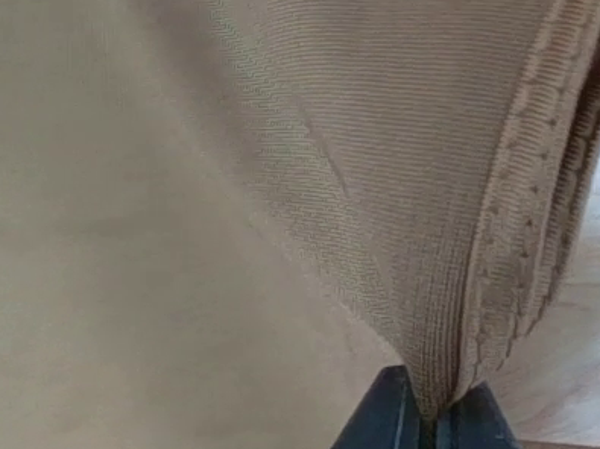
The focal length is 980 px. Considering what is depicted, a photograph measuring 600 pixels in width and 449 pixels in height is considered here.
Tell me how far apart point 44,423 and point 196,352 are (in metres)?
0.054

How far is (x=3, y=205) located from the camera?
0.272m

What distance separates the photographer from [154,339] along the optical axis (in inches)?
10.80

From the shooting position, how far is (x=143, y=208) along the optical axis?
263mm

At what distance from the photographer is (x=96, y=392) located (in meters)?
0.284

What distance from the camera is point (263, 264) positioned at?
0.839 feet

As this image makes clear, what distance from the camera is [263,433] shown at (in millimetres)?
273

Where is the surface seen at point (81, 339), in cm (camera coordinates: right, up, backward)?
(-5.9, -3.2, -28.0)

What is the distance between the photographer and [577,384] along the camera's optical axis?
26.5 centimetres

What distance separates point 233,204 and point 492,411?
143 millimetres

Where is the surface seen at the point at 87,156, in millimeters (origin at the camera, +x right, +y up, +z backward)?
(-54, 17, -262)

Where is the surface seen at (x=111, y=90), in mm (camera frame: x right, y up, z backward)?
(-46, 33, -255)

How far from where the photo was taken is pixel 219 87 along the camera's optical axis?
0.239 meters

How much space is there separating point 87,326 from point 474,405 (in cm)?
17.7

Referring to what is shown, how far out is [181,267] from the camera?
26.5 centimetres
